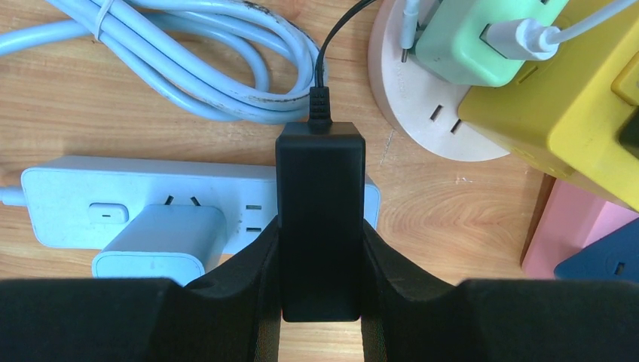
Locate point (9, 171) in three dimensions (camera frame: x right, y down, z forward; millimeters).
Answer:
(-173, -7, 176)

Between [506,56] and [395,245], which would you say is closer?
[506,56]

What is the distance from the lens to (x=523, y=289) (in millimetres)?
34

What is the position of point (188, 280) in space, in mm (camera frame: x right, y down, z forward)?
(-55, 38, 128)

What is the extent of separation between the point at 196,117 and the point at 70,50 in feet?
0.215

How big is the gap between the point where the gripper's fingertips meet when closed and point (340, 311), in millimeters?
40

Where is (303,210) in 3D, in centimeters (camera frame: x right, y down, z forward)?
(-0.8, 0.9, 11.2)

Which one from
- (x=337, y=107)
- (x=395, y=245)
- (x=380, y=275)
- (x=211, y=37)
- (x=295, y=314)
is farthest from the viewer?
(x=395, y=245)

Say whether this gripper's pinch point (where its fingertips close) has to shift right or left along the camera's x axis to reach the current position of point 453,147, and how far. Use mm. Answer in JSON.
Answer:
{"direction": "right", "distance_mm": 64}

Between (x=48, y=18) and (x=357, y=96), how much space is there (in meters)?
0.154

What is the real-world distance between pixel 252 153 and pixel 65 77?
10.0 centimetres

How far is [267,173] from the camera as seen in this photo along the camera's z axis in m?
0.169

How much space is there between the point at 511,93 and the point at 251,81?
12.1 cm

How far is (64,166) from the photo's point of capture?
0.155 metres

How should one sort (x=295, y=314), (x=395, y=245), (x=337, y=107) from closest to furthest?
1. (x=295, y=314)
2. (x=337, y=107)
3. (x=395, y=245)

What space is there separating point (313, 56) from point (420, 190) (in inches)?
3.98

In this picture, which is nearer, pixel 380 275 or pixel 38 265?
pixel 380 275

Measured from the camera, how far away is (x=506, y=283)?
0.113 ft

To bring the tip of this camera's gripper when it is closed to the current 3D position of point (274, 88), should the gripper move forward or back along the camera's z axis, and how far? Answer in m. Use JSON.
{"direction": "forward", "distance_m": 0.022}

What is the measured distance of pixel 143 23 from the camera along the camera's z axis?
12.9 centimetres

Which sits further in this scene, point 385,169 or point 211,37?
point 385,169

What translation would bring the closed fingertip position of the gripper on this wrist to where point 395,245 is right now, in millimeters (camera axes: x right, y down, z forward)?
(46, 21, 62)

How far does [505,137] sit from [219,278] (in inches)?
4.51

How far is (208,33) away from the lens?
6.00 inches

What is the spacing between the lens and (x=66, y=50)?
0.158m

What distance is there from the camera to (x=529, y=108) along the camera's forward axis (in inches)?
4.31

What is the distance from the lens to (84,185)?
0.506ft
